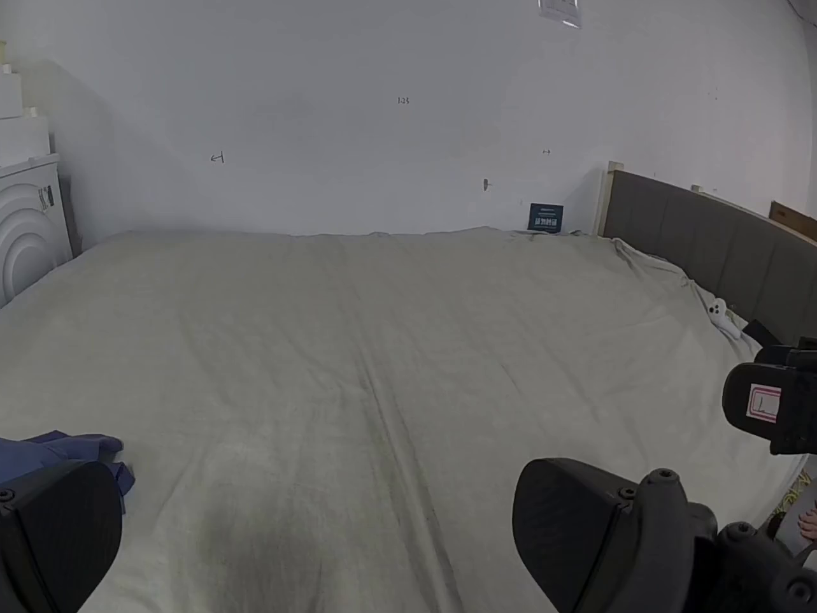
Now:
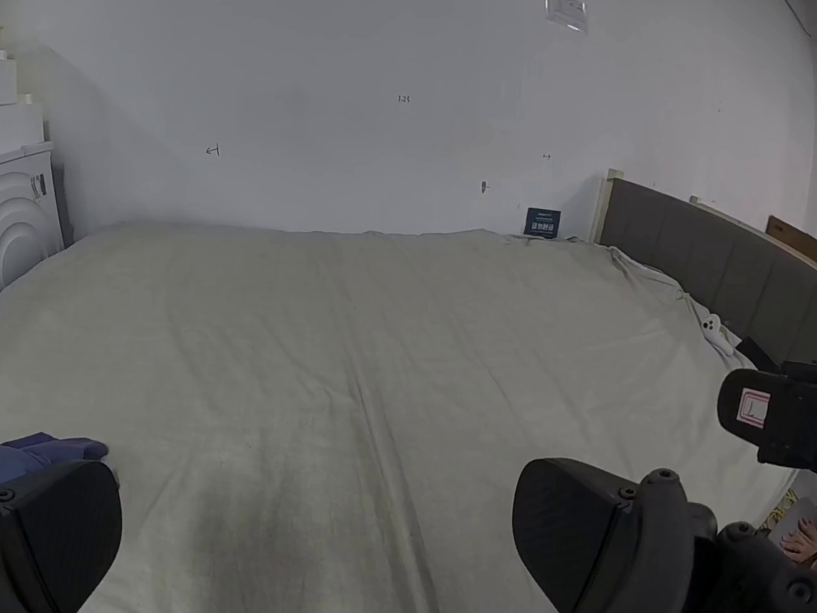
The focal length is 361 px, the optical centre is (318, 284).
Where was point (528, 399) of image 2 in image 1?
[537, 386]
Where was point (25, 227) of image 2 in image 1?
[33, 237]
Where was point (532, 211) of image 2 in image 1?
[535, 207]
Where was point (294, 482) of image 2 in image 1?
[309, 470]
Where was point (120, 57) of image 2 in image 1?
[123, 69]
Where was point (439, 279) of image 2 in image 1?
[444, 275]
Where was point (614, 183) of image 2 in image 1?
[615, 175]
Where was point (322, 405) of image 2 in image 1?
[334, 396]
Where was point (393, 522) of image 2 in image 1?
[408, 507]
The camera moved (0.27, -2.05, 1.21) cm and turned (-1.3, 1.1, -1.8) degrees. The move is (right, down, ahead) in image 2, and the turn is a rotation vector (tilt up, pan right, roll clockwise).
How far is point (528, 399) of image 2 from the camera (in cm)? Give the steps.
In image 1: (537, 386)
Lens distortion: too large to triangulate
Depth ≈ 47.8 cm
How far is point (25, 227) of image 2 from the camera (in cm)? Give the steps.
In image 1: (33, 237)
Lens distortion: too large to triangulate
Depth ≈ 90.4 cm
